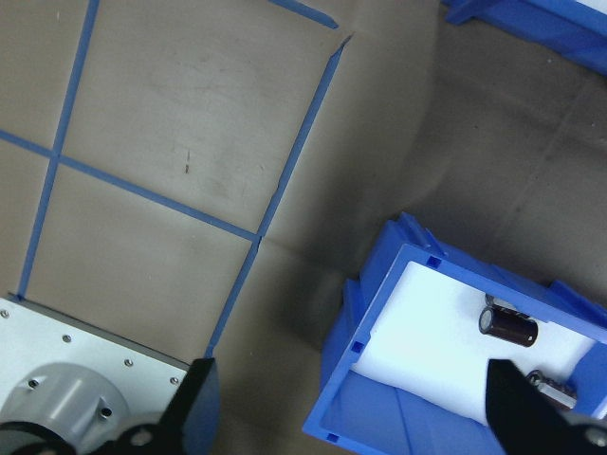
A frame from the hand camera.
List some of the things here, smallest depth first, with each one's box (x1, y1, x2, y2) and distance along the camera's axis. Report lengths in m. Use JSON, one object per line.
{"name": "blue plastic bin", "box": [304, 214, 607, 455], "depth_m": 0.434}
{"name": "black cylindrical battery", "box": [479, 305, 538, 347], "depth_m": 0.445}

